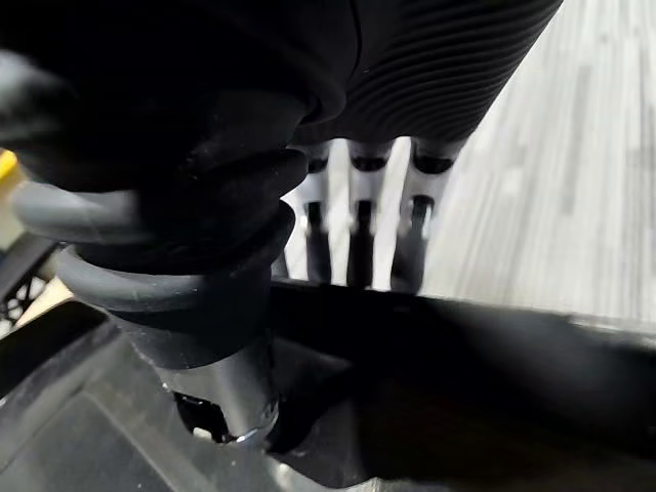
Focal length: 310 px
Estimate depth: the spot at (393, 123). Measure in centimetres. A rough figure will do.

7 centimetres

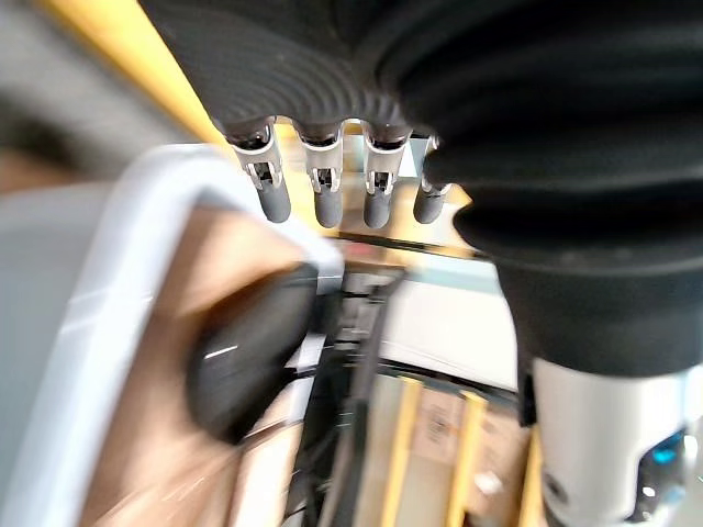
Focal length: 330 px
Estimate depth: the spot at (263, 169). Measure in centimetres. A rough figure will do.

14 centimetres

